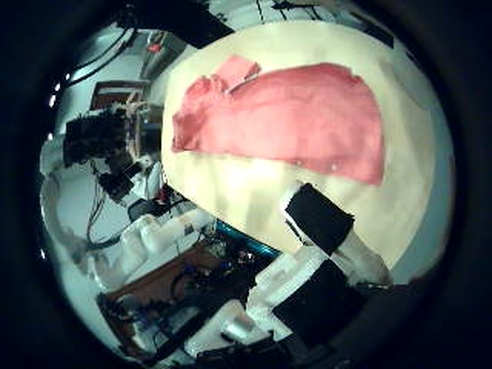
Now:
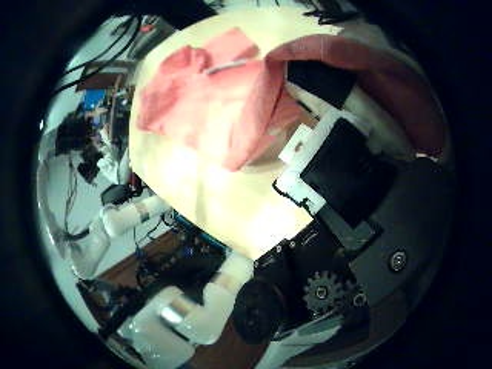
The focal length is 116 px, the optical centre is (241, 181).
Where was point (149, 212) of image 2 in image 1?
[193, 225]
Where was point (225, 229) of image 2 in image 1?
[282, 236]
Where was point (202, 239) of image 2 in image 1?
[248, 249]
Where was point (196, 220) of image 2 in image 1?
[248, 230]
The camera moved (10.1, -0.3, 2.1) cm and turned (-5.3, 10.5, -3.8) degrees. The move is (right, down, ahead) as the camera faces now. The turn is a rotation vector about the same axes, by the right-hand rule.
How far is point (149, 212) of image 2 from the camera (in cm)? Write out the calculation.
Match in image 1: (193, 225)
Lens distortion: too large to triangulate
Depth: about 41.3 cm
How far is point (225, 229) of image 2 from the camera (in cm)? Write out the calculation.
Match in image 1: (282, 236)
Lens distortion: too large to triangulate
Depth: about 32.5 cm
